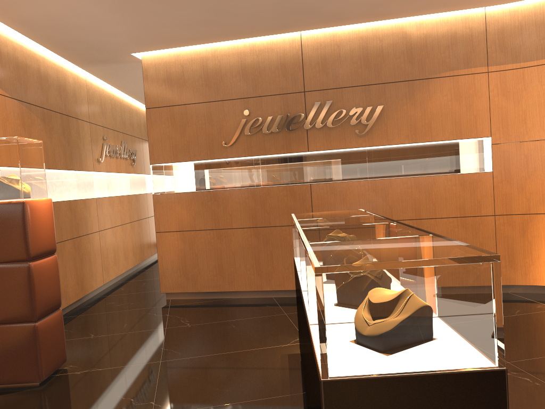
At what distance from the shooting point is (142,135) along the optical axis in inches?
395

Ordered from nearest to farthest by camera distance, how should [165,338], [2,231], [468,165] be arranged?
[2,231]
[165,338]
[468,165]

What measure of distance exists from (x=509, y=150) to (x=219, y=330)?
3858 millimetres

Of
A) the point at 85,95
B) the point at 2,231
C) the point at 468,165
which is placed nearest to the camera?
the point at 2,231

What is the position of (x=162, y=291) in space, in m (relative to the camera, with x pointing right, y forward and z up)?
(-1.50, 6.42, -1.18)

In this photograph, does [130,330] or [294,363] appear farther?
[130,330]

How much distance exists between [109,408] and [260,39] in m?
4.50

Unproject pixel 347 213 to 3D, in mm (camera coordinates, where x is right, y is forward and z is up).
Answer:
(582, 3671, -68)

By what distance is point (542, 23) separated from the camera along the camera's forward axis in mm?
5226

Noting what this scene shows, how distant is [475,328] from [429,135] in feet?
14.6

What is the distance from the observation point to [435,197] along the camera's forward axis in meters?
5.66

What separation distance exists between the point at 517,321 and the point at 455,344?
141 inches

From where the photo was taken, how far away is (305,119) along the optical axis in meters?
5.91

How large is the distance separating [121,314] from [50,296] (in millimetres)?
1980

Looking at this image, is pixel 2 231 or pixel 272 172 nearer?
pixel 2 231

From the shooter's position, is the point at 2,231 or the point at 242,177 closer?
the point at 2,231

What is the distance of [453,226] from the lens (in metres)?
5.64

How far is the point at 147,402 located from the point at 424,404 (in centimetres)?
242

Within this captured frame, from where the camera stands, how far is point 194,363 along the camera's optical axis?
4040 mm

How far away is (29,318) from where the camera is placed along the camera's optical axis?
3749mm

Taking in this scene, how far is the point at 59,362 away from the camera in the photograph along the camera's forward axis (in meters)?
4.06

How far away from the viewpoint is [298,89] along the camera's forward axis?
5.90 m

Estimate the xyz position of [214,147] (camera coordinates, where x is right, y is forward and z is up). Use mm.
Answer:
(-760, 6158, 747)
